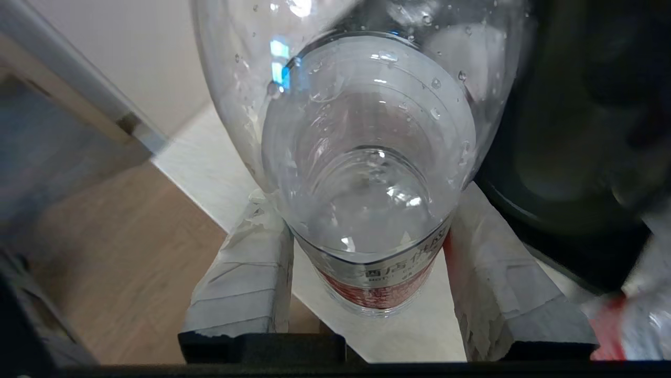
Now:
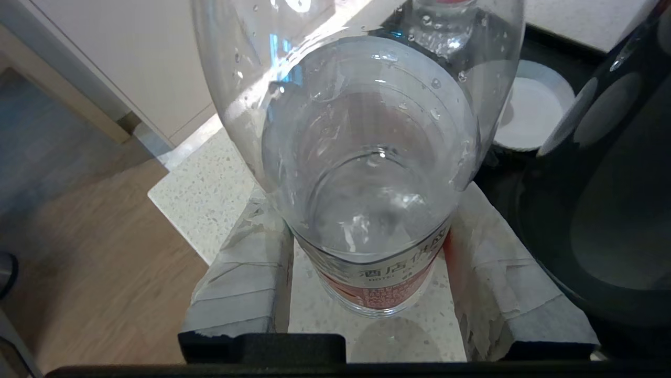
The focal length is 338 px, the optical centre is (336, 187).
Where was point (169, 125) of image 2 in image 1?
[168, 123]
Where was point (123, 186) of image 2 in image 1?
[126, 184]
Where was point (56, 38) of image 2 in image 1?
[55, 41]
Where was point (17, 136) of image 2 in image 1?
[20, 143]
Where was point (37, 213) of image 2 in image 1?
[44, 216]
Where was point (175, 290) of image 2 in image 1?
[182, 281]
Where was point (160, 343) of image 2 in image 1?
[169, 330]
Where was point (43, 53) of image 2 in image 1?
[43, 57]
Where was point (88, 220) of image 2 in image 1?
[94, 219]
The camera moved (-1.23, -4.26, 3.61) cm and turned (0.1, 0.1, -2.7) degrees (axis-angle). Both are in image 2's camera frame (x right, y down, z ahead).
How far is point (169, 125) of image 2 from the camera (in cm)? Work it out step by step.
Same point in image 1: (168, 123)
Lens distortion: small
Without the rotation = (168, 123) rotated by (-0.1, -0.1, 2.7) degrees = (171, 116)
Shift in y = 116 - 125 = -9 px, too small to triangulate
Estimated depth ≈ 142.7 cm
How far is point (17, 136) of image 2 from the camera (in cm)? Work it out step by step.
Same point in image 1: (20, 143)
Lens distortion: small
Without the rotation = (20, 143) rotated by (-0.1, -0.1, 2.7) degrees = (21, 129)
Shift in y = 129 - 136 = -7 px, too small to triangulate
Estimated depth ≈ 160.5 cm
